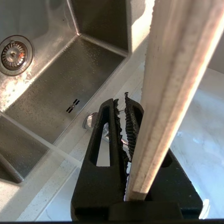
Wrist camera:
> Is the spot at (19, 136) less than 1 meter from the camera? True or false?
True.
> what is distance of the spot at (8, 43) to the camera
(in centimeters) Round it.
51
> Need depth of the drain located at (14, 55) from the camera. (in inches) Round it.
21
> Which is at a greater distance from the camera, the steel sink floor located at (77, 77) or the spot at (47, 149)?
steel sink floor located at (77, 77)
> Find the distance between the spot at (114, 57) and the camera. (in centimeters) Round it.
67
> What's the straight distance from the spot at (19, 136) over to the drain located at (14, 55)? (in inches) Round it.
9
